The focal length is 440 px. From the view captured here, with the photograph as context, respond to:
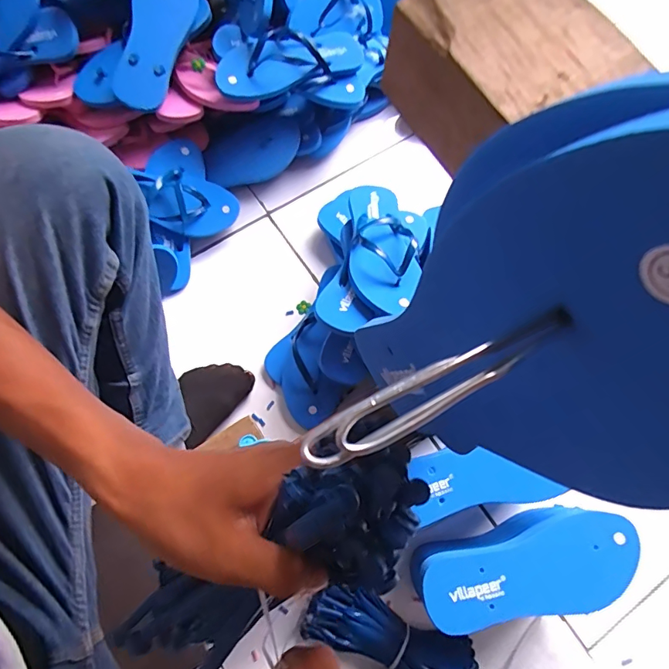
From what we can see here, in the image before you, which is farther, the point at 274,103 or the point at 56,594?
the point at 274,103

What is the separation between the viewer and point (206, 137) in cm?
71.9

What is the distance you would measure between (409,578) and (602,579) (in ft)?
0.768

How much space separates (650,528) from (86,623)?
70.9 centimetres

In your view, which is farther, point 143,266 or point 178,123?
point 178,123

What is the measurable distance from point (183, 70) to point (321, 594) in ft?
2.521

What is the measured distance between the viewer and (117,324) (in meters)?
0.391

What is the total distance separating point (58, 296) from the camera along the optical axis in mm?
315

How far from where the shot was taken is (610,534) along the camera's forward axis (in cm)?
48.8

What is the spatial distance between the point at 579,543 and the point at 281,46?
2.544ft

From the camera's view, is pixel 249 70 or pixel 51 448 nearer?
pixel 51 448

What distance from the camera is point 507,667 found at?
55.9cm

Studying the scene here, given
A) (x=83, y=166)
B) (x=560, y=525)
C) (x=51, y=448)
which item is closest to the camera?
(x=51, y=448)

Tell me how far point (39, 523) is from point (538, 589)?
478 millimetres

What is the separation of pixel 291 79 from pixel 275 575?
2.239ft

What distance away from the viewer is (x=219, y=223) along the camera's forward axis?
725 millimetres

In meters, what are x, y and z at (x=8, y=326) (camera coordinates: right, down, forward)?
(-0.200, -0.005, 0.273)

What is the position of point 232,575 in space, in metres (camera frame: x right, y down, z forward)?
(-0.046, 0.110, 0.202)

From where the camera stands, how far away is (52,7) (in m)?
0.641

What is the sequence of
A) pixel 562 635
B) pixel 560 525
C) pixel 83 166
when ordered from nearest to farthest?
pixel 83 166, pixel 560 525, pixel 562 635

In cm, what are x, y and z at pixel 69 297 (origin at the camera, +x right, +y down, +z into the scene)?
(-19.5, -2.8, 32.7)

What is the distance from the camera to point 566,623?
588mm

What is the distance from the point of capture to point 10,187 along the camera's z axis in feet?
0.968
